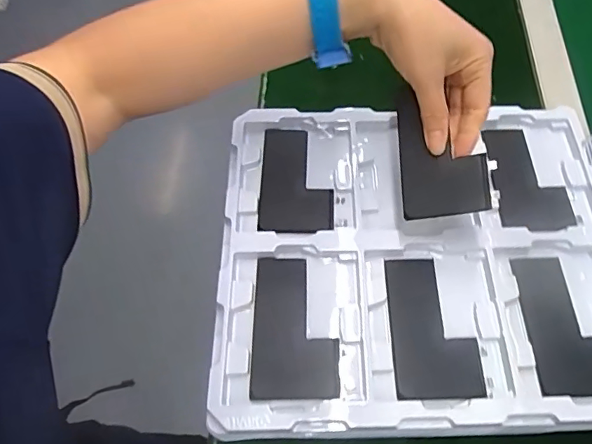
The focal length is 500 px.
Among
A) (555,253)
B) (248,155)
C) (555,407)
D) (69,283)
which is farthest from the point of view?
(69,283)

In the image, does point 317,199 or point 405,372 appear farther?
point 317,199

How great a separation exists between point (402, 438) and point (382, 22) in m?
0.289

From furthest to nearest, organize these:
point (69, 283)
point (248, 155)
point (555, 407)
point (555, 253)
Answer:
point (69, 283), point (248, 155), point (555, 253), point (555, 407)

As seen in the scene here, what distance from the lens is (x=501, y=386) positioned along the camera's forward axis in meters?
0.330

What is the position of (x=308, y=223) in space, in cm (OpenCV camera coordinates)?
(1.1, 0.1, 40.7)

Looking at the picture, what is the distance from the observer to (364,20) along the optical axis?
33.1cm

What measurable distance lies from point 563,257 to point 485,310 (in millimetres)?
83

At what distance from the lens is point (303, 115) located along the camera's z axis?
1.501ft

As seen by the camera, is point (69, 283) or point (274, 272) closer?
point (274, 272)

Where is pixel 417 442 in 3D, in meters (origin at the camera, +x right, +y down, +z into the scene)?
(0.088, 0.159, 0.345)

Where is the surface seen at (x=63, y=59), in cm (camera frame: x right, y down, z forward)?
(-14.9, -10.4, 33.6)

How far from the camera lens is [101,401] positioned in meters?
0.597

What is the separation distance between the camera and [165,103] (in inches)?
14.85

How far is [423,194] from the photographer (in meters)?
0.360

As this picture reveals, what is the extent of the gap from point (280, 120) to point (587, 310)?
0.301m

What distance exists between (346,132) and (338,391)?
235 millimetres

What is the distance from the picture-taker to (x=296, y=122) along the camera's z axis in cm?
46.0

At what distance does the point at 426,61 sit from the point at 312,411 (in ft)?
0.807

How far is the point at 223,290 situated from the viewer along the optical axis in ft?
1.226

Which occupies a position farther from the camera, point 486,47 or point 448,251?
point 448,251

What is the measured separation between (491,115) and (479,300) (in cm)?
18.4

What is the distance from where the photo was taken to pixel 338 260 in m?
0.387
